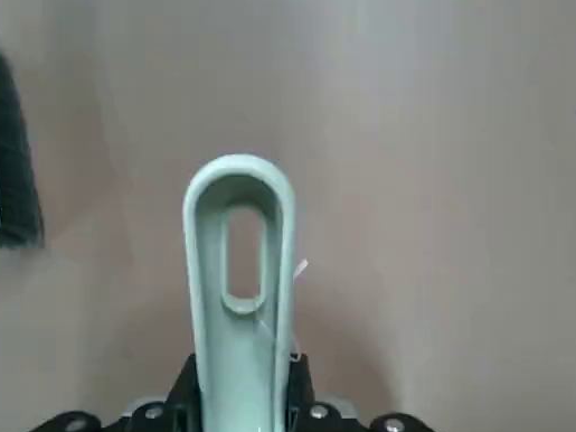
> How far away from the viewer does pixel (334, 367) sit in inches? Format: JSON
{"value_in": 12.2}
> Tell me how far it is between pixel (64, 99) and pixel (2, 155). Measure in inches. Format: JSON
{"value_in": 2.5}
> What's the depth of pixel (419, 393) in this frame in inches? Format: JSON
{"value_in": 12.1}
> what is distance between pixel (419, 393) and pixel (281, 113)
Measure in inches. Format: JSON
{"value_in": 8.8}
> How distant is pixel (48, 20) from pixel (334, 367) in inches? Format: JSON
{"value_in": 13.1}
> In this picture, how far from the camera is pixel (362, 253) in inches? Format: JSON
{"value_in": 12.2}
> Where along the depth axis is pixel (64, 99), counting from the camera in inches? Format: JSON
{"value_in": 12.7}
